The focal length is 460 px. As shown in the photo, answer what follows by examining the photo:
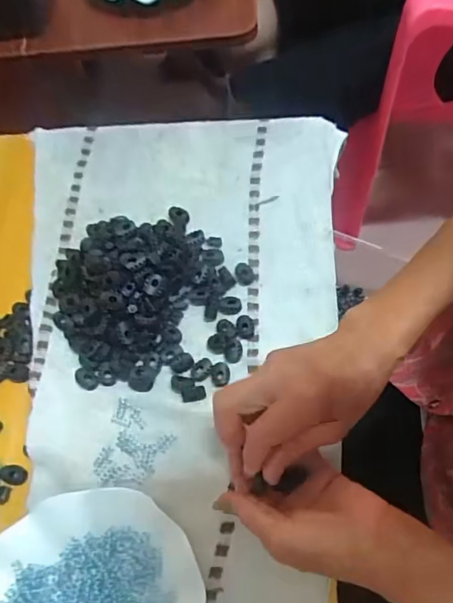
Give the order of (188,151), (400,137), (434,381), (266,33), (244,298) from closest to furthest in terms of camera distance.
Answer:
(434,381) < (244,298) < (188,151) < (266,33) < (400,137)

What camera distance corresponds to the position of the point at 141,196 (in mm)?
541

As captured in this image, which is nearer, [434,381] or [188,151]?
[434,381]

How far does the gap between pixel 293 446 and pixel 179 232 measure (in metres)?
0.28

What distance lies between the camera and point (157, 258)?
0.46 m

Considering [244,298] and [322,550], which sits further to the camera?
[244,298]

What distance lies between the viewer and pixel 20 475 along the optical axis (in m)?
0.41

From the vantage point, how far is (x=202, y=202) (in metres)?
0.53

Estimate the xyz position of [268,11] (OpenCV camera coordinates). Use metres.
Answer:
(0.069, -0.410, 0.757)

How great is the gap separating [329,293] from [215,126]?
25.6cm

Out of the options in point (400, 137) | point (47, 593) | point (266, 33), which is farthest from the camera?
point (400, 137)

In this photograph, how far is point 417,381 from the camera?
410 millimetres

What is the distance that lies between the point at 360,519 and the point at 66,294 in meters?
0.34

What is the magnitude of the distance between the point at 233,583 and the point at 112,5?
0.66m

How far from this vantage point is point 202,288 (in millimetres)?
469

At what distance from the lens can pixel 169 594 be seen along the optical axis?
1.067ft

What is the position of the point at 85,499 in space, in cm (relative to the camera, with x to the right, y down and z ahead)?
(-11.7, 16.7, 36.8)

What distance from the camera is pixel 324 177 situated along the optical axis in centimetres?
53.4

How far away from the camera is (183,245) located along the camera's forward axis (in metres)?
0.49

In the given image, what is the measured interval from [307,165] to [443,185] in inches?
32.19

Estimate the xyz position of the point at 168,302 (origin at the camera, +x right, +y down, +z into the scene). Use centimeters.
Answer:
(-5.5, 0.6, 46.5)

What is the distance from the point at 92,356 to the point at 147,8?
0.44 meters
